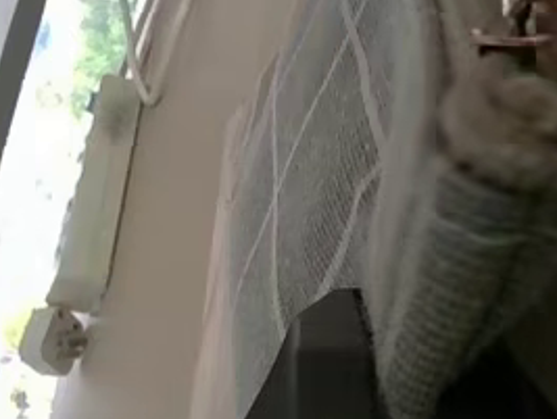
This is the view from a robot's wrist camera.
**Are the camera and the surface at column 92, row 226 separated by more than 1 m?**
No

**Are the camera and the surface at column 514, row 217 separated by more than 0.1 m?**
No

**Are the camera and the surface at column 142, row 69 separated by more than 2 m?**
No

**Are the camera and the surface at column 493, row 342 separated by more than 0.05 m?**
Yes

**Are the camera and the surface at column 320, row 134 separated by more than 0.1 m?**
Yes

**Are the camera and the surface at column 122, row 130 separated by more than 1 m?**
No

